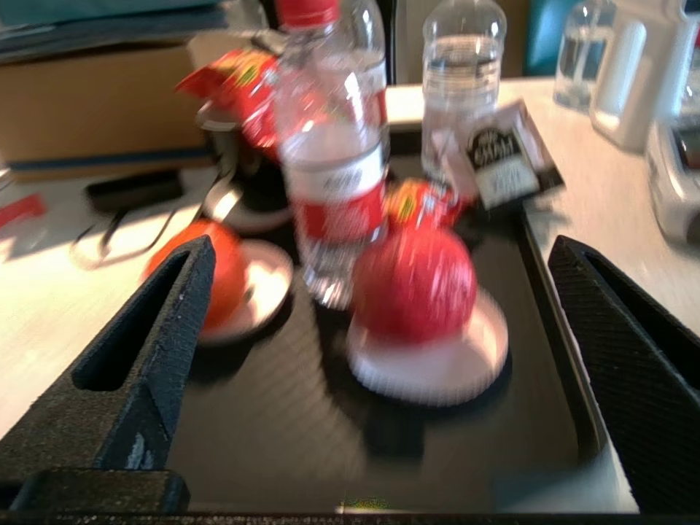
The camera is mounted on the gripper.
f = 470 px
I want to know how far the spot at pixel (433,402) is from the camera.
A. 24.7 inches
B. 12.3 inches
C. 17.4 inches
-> B. 12.3 inches
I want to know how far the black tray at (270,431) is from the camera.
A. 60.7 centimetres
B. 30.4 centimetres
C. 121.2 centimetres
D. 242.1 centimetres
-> B. 30.4 centimetres
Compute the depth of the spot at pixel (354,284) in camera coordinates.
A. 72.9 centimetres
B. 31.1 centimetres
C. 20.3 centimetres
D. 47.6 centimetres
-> B. 31.1 centimetres
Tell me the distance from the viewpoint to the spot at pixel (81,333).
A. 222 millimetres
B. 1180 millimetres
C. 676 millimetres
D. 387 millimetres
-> D. 387 millimetres
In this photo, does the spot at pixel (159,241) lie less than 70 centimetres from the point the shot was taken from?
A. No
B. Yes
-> B. Yes
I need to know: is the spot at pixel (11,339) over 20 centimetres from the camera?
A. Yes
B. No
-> A. Yes
